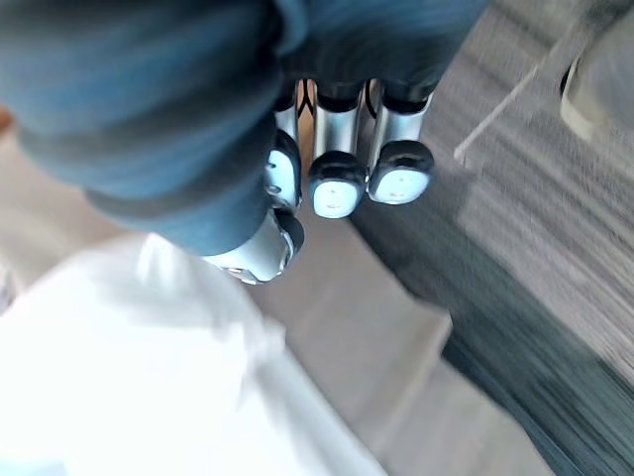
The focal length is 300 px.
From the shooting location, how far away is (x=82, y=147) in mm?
45

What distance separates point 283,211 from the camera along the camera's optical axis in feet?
0.399

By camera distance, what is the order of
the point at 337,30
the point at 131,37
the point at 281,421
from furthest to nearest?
the point at 281,421 > the point at 337,30 > the point at 131,37

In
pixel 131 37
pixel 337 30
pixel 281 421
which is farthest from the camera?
pixel 281 421

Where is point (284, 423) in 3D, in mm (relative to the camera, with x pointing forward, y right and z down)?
(308, -26, 180)

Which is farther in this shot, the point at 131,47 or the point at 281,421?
the point at 281,421

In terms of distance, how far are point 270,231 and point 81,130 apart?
0.209 feet

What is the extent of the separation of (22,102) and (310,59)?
0.050m

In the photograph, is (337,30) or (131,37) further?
(337,30)

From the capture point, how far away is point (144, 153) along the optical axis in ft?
0.153

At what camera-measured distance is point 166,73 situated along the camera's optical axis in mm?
41

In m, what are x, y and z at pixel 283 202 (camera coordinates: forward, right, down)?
(0.118, -0.010, -0.019)

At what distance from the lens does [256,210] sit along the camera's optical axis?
2.91 inches

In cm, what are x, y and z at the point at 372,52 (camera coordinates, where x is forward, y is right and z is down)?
(6.3, 1.3, -4.2)

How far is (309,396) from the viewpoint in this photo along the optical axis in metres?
0.335

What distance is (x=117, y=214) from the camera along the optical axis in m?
0.059

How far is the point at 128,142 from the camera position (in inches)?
1.79

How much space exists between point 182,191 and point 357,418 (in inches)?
13.92

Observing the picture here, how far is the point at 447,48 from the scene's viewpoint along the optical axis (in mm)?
64

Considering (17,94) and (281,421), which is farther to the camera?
(281,421)

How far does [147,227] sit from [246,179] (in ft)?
0.076
